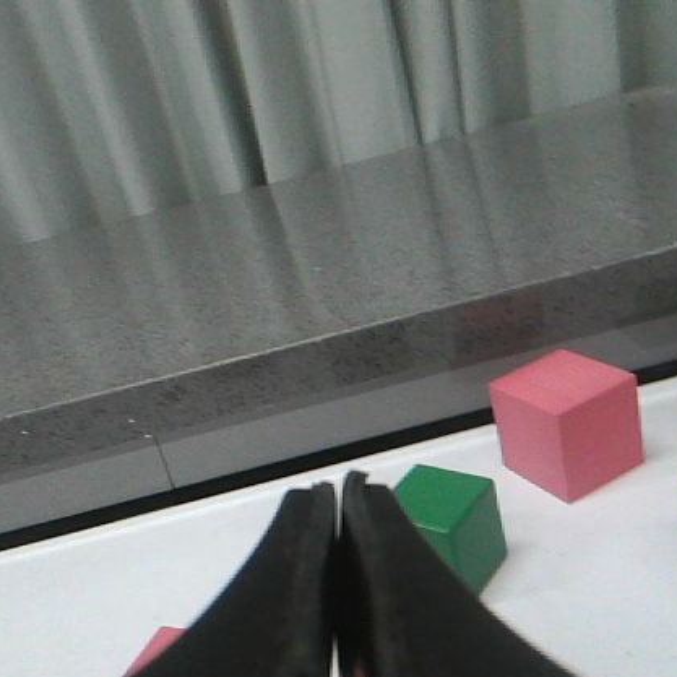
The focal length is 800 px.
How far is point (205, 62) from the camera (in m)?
1.05
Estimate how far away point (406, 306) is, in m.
0.53
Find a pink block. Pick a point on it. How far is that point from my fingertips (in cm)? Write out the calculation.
Where the fingertips would meet: pixel (332, 584), depth: about 11.6 cm
Pink block: pixel (567, 418), depth: about 43.8 cm
Forward = object depth - fingertip depth = 43.8 - 11.6 = 32.2 cm
Right of the fingertips: about 12.7 cm
Down from the fingertips: about 0.0 cm
Straight-line distance = sqrt(forward^2 + right^2 + down^2) = sqrt(32.2^2 + 12.7^2 + 0.0^2) = 34.6 cm
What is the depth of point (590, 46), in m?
1.13
